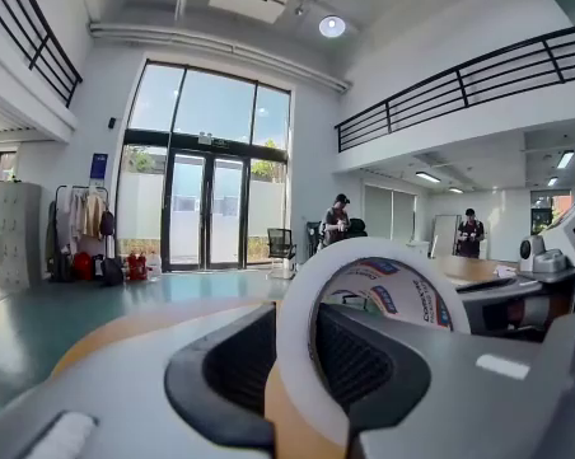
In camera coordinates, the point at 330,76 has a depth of 3.6 m.
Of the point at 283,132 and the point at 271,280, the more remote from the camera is the point at 283,132.
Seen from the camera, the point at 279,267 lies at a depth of 4.2 m.
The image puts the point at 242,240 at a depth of 3.9 m.
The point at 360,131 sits 3.7 m from the camera.
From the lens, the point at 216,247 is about 3.7 m away.
